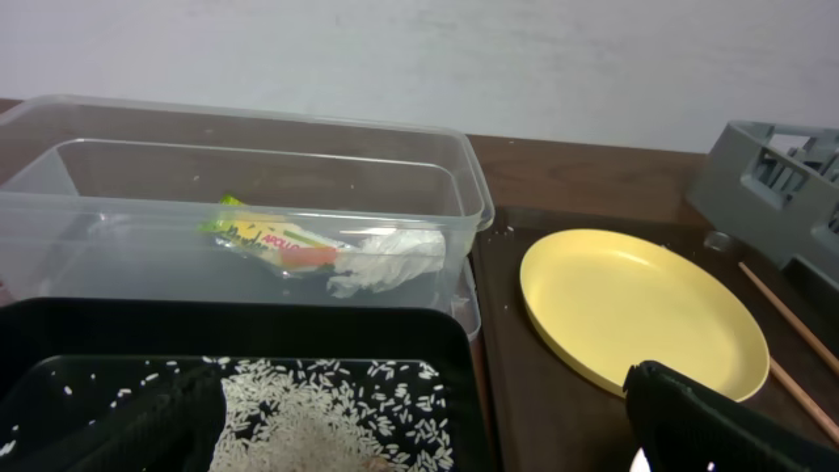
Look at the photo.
**After a 10 cm push forward along its pointing axis, is the end effector still shy of the plate @ (627,307)?**
Yes.

**Lateral shift needed to align the end effector with the plate @ (627,307) in cm?**
Right 17.0 cm.

